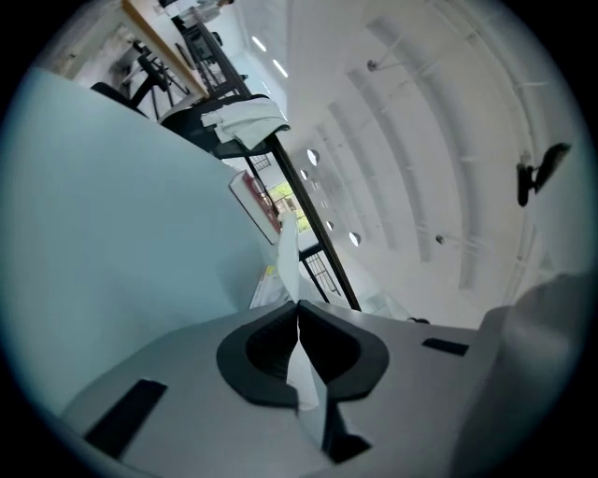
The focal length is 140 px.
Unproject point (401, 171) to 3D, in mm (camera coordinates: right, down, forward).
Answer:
(2614, -1627, 2929)

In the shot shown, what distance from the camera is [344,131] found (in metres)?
3.89

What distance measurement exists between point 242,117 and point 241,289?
32.03 inches

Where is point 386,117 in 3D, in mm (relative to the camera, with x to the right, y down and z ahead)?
(2029, -2731, 2353)

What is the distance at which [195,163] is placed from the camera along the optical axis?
246mm

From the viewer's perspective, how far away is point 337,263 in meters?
1.02

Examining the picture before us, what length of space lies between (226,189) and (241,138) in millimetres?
419

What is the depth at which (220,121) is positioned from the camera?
55.6 centimetres

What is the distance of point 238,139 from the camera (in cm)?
58.8

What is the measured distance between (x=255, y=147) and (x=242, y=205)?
0.41 metres

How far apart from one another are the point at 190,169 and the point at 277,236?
14.26 inches

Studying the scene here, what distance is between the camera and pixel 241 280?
245mm

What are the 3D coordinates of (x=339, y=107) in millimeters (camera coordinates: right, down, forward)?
(1271, -3937, 3362)

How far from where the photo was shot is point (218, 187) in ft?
1.03

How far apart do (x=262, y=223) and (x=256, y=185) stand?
14.8 centimetres

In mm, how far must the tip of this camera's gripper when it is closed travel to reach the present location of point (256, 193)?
427

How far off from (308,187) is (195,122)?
21.669 ft

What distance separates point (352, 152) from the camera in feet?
13.84

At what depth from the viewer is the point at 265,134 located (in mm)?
628
